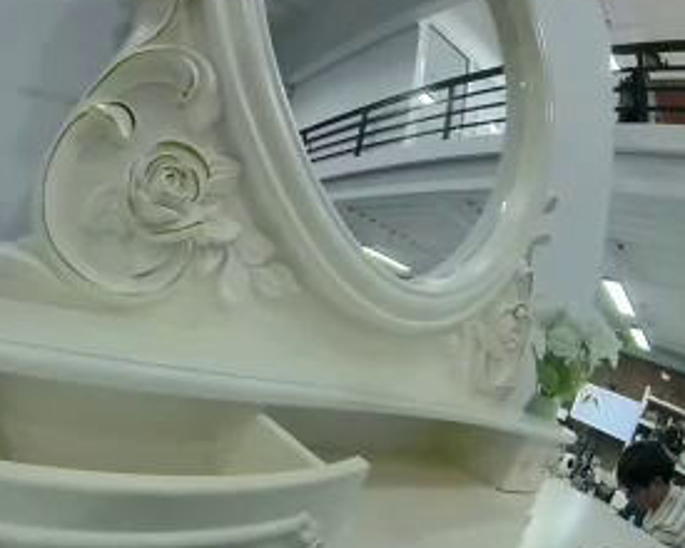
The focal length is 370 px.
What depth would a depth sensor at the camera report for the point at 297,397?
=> 18.1 cm
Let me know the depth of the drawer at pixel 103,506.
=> 5.6 cm
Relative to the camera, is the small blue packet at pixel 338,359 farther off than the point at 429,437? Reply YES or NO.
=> no small blue packet in view
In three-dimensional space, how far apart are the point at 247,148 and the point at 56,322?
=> 19.4 cm
